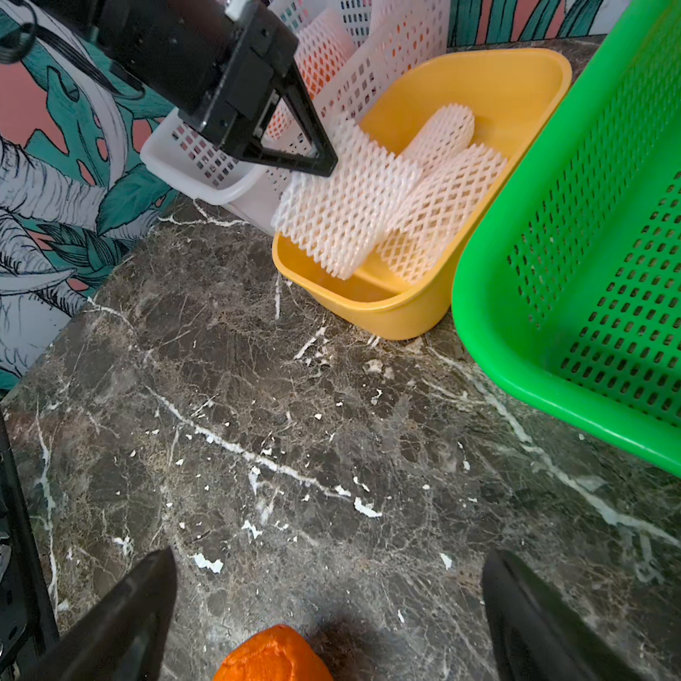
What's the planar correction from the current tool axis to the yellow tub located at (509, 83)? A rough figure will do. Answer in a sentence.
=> Lining up the fingers on the yellow tub located at (509, 83) means moving them 15 cm right and 13 cm up.
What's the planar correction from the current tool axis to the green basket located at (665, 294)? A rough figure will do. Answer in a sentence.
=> Lining up the fingers on the green basket located at (665, 294) means moving them 21 cm right and 1 cm up.
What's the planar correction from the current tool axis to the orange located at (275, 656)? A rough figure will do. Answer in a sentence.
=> Lining up the fingers on the orange located at (275, 656) means moving them 3 cm left and 13 cm down.
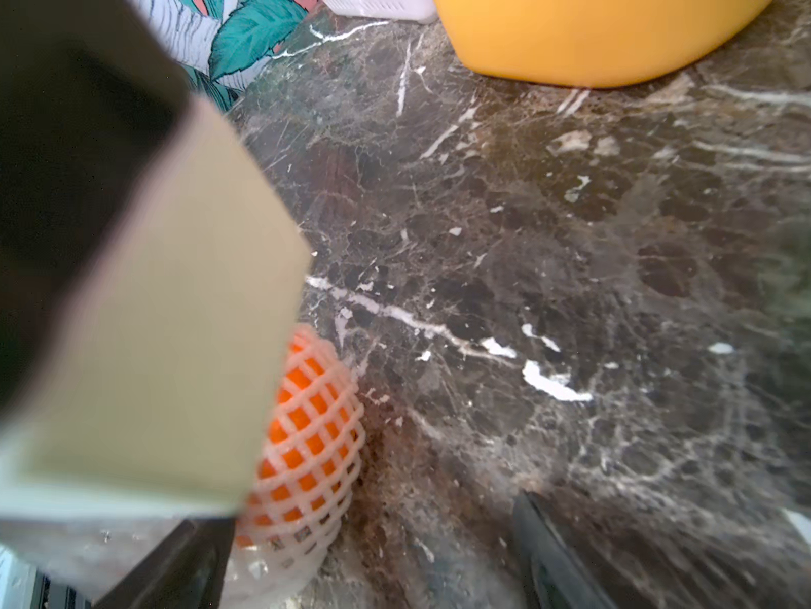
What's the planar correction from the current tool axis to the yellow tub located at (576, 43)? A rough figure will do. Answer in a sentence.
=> Lining up the fingers on the yellow tub located at (576, 43) means moving them 8 cm right and 12 cm up.
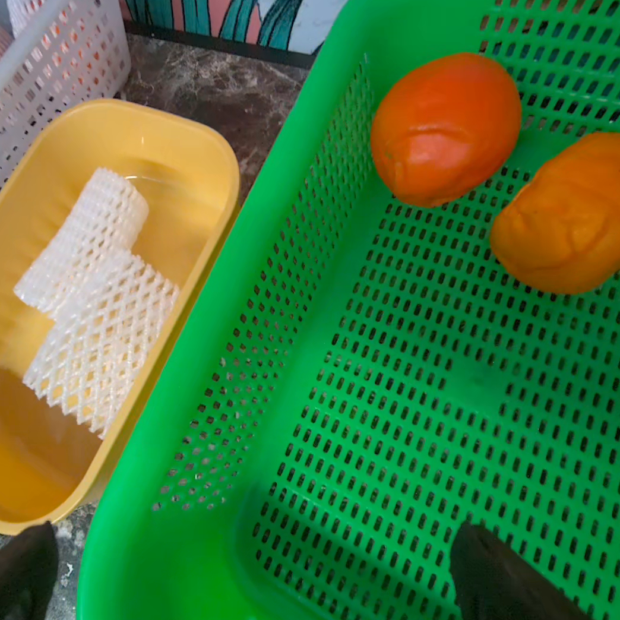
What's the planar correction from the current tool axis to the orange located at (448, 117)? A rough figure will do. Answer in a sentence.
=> Lining up the fingers on the orange located at (448, 117) means moving them 10 cm right and 8 cm up.
